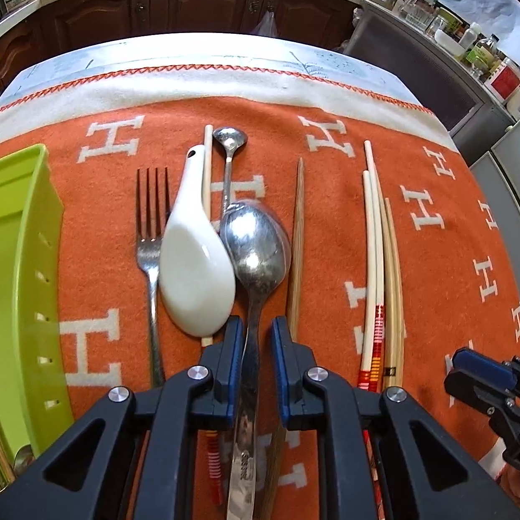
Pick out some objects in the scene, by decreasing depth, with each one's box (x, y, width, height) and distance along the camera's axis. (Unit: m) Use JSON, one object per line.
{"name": "large metal spoon", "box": [213, 127, 35, 101], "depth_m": 0.169}
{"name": "metal fork", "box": [136, 167, 35, 220], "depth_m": 0.134}
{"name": "large metal spoon", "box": [220, 200, 72, 320], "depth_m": 0.131}
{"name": "white ceramic spoon", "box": [160, 145, 75, 192], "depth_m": 0.114}
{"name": "wooden chopstick", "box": [201, 124, 23, 382], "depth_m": 0.104}

